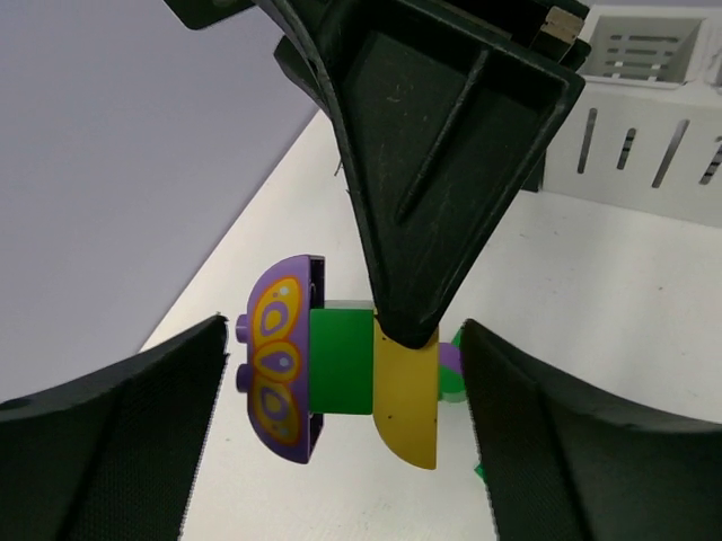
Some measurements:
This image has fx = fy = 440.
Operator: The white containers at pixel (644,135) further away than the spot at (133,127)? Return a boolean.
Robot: False
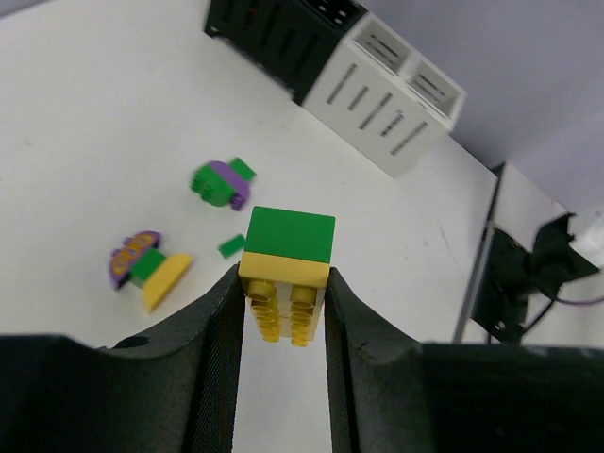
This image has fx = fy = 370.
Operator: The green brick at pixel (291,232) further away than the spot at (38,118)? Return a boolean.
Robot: False
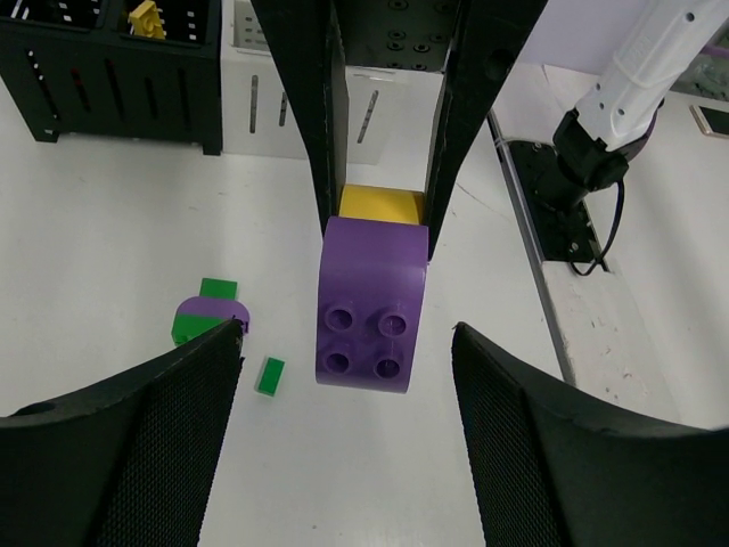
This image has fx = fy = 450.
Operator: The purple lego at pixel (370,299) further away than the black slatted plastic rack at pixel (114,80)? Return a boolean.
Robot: False
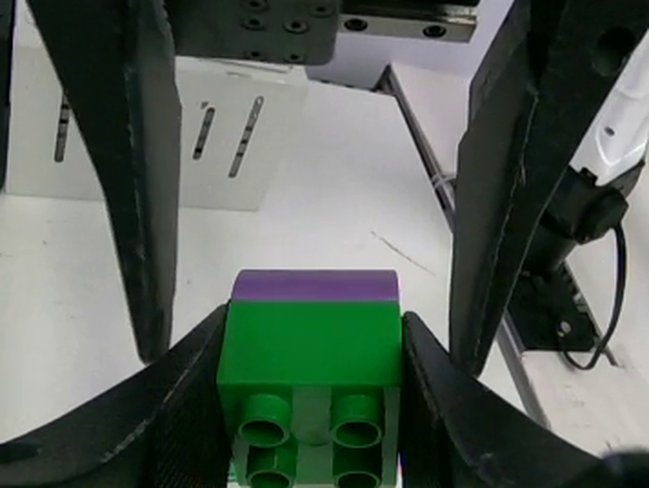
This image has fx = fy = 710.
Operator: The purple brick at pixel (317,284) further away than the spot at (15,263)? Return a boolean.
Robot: False
